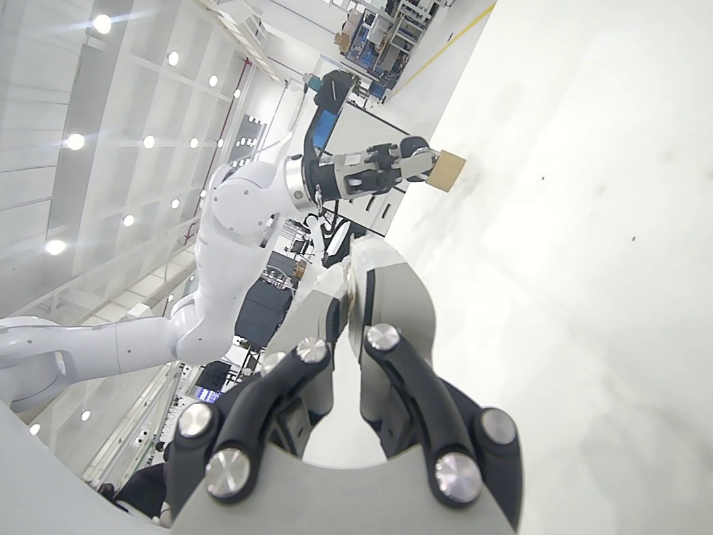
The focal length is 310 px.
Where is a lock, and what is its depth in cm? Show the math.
Location: (451, 172)
Edges: (438, 188), (454, 155)
Size in the image = sqrt((454 - 438)^2 + (188 - 155)^2) = 37 px
Actual size ≈ 4.4 cm
Distance = focal length * actual size / size in the image = 310 * 4.4 / 37 = 36.9 cm
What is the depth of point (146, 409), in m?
5.000
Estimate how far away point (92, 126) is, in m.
3.435
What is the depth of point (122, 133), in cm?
389.6
